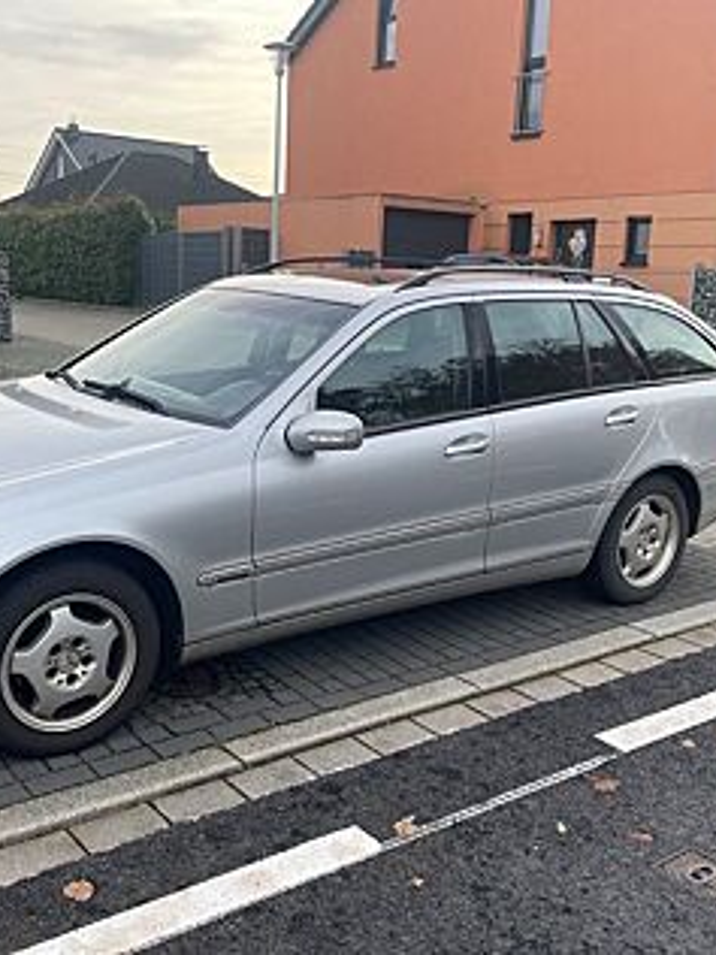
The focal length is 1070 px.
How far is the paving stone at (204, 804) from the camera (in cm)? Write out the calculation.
Edges: (161, 814), (236, 790)
True size ~ 24.0 cm
Size in the image = sqrt((236 - 161)**2 + (814 - 790)**2) = 79 px
Depth = focal length * true size / size in the image = 1070 * 24.0 / 79 = 325.1 cm
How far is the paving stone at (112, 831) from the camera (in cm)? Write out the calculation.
Edges: (78, 842), (160, 814)
True size ~ 25.2 cm
Size in the image = sqrt((160 - 78)**2 + (842 - 814)**2) = 87 px
Depth = focal length * true size / size in the image = 1070 * 25.2 / 87 = 309.9 cm
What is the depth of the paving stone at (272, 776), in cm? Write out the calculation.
Edges: (228, 781), (316, 777)
True size ~ 28.2 cm
Size in the image = sqrt((316 - 228)**2 + (781 - 777)**2) = 88 px
Depth = focal length * true size / size in the image = 1070 * 28.2 / 88 = 342.9 cm
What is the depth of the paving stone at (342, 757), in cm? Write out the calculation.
Edges: (296, 758), (378, 755)
True size ~ 27.4 cm
Size in the image = sqrt((378 - 296)**2 + (758 - 755)**2) = 82 px
Depth = focal length * true size / size in the image = 1070 * 27.4 / 82 = 357.5 cm
